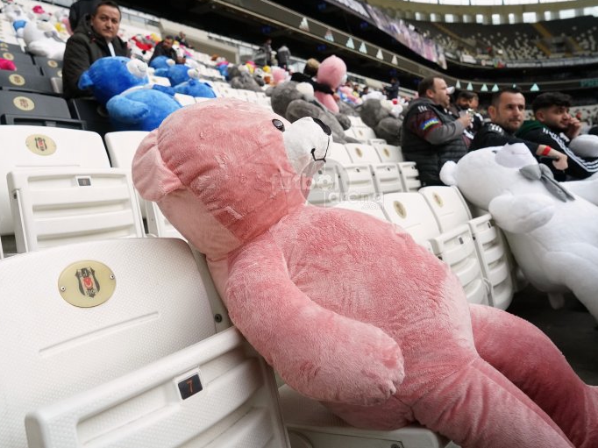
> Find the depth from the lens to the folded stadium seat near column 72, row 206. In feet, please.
7.3
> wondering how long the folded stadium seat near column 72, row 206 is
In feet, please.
1.5
